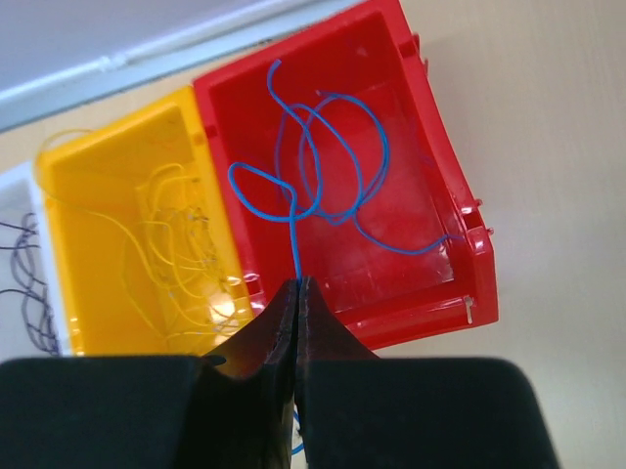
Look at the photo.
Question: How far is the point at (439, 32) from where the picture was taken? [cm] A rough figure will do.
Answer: about 26 centimetres

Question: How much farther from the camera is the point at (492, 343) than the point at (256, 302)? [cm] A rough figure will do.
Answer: about 4 centimetres

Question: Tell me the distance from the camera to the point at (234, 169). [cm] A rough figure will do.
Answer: about 21 centimetres

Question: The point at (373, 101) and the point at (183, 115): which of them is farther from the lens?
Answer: the point at (373, 101)

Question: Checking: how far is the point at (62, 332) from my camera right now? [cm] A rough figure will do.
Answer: about 23 centimetres

